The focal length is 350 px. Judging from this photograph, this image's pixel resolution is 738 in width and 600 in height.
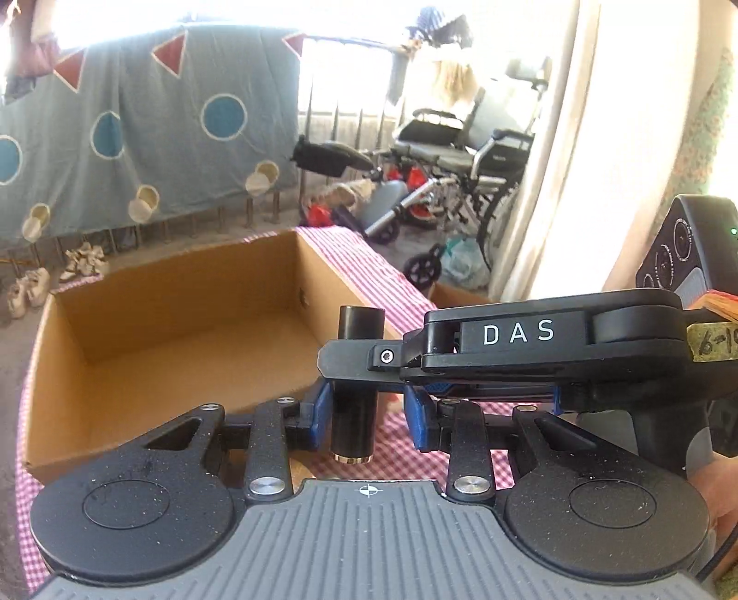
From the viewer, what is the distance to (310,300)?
39.0 cm

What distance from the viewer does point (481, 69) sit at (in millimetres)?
1401

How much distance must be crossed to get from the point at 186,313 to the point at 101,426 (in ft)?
0.537

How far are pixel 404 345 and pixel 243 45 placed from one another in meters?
1.518

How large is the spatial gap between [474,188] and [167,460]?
124.9 centimetres

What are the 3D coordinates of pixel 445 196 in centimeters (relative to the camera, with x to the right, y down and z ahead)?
(26.1, -37.0, 113.7)

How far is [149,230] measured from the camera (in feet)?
4.367

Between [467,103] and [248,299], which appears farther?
[467,103]

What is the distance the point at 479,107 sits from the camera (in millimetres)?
1411

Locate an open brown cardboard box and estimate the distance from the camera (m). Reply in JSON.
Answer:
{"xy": [185, 323], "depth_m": 0.363}

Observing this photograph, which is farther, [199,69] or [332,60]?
[332,60]

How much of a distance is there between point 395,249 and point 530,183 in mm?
697

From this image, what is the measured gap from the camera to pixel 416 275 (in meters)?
1.294

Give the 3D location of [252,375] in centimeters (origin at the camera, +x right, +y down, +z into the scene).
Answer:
(-12.4, 7.5, 34.7)

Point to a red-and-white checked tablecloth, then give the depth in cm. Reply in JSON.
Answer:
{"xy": [392, 290], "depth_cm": 49.8}

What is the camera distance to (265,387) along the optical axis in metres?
0.337

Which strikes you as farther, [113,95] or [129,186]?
[129,186]

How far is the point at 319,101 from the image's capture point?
4.659ft

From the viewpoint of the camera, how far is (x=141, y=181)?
3.768 ft
